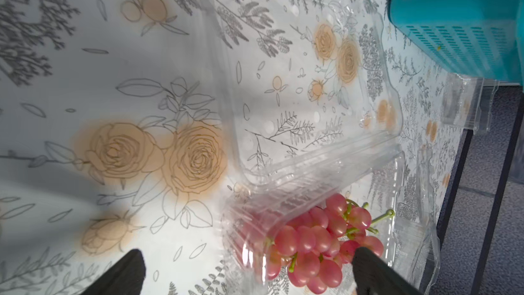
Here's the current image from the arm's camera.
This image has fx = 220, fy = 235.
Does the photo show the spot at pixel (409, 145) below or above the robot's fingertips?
The spot at pixel (409, 145) appears above the robot's fingertips in the photo.
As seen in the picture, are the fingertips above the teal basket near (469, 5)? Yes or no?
No.
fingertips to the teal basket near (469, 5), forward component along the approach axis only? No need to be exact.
Around 15 centimeters to go.
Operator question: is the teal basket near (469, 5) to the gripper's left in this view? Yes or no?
no
